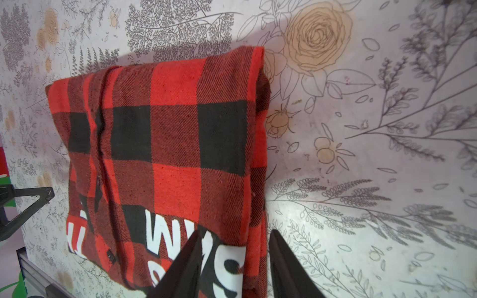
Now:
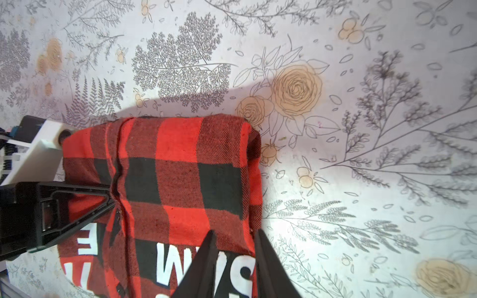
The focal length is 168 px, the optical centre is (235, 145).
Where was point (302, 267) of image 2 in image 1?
[317, 259]
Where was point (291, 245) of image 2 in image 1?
[304, 233]
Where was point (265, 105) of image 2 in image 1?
[276, 60]
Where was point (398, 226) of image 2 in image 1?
[454, 213]
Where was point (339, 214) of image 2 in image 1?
[368, 196]
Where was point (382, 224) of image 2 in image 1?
[430, 210]
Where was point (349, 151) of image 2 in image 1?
[387, 113]
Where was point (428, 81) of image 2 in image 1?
out of view
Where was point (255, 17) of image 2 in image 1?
out of view
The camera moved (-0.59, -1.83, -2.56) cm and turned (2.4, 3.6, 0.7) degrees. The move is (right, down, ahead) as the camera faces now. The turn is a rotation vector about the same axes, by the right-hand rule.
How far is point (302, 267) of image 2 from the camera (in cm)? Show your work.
Same point in image 1: (317, 259)
Lens distortion: small, but non-square pixels can throw off triangulation
Depth by eye: about 15.0 cm
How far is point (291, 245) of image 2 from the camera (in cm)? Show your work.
Same point in image 1: (304, 233)
Lens distortion: small, but non-square pixels can throw off triangulation
Depth by eye: about 15.2 cm
